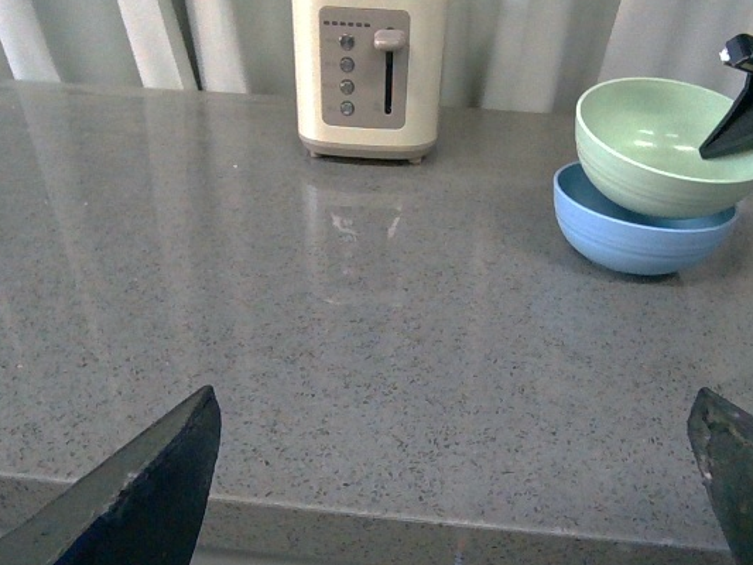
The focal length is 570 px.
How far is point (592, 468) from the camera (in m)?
0.27
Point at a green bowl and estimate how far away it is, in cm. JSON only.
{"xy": [643, 129], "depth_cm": 45.9}
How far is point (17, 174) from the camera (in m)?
0.56
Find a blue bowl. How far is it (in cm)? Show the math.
Pixel: (620, 239)
Endpoints: (554, 204), (712, 250)
Apparent span = sqrt((712 - 554)^2 + (250 - 204)^2) = 165 px
Real span: about 11.4 cm
Depth = focal length * real span / apparent span = 570 * 11.4 / 165 = 39.4 cm
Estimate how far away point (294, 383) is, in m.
0.32
